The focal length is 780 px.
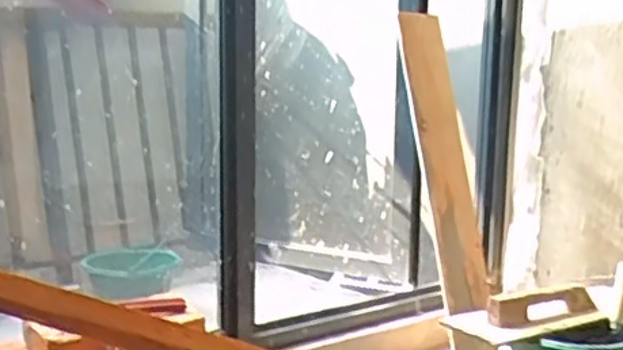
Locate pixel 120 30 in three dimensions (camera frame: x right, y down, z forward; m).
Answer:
(-0.507, -0.383, 2.078)

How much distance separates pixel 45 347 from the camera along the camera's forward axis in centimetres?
114.7

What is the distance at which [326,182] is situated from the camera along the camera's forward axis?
185.5 centimetres

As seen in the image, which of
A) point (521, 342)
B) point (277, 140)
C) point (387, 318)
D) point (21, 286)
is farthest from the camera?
point (277, 140)

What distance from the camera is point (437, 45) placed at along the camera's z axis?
1628mm

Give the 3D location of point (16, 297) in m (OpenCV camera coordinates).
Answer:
(-0.367, 0.153, 0.970)

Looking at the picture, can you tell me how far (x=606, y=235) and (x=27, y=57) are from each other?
1.491 meters

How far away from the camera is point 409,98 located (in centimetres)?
158.7

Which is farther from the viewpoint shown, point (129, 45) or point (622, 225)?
point (129, 45)

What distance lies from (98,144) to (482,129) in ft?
3.605

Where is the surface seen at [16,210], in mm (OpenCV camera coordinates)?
(-774, 95, 2053)

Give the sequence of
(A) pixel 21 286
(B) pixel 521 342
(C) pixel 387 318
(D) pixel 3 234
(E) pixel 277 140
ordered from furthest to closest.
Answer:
(D) pixel 3 234
(E) pixel 277 140
(C) pixel 387 318
(B) pixel 521 342
(A) pixel 21 286

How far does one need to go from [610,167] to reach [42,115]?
1433mm

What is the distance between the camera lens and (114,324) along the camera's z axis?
3.399ft

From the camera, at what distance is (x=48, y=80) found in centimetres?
208.4

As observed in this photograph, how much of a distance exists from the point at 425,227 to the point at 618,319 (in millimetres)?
617

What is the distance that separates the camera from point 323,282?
7.640ft

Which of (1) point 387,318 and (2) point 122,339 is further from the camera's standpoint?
(1) point 387,318

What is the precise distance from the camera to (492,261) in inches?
70.89

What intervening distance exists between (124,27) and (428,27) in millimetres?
880

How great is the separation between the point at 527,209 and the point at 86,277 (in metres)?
1.128

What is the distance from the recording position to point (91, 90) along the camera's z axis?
6.982ft

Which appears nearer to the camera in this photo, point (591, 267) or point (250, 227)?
point (250, 227)
